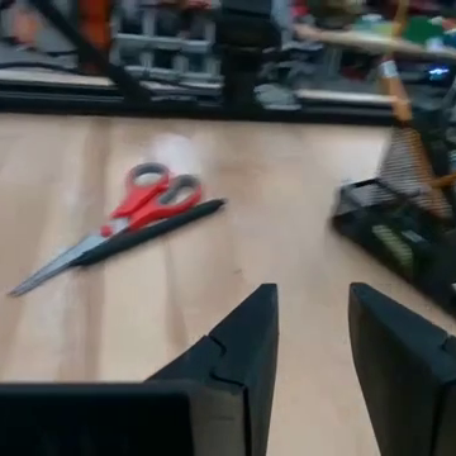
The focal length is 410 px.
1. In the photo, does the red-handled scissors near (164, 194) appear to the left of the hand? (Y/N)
Y
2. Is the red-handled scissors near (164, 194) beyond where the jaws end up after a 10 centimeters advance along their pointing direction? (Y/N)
Y
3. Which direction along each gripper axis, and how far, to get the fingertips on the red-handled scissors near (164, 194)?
10.7 centimeters left, 4.1 centimeters down, 25.3 centimeters forward
